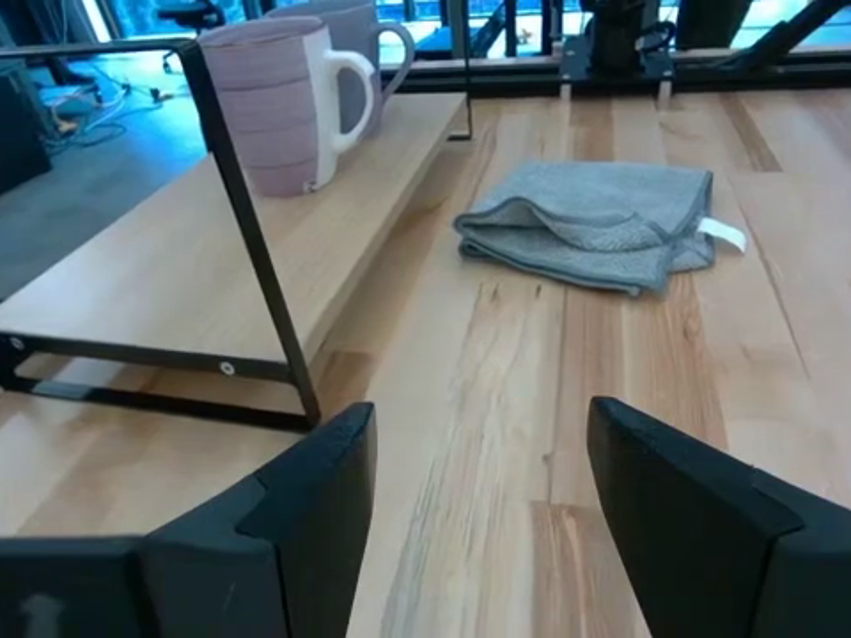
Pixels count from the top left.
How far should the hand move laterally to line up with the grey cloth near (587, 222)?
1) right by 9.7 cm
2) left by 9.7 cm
1
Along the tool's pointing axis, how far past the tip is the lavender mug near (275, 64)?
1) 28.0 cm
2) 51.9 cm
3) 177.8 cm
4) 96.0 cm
1
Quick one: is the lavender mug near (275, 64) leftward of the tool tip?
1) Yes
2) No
1
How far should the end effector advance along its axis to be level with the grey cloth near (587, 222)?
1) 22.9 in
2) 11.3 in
2
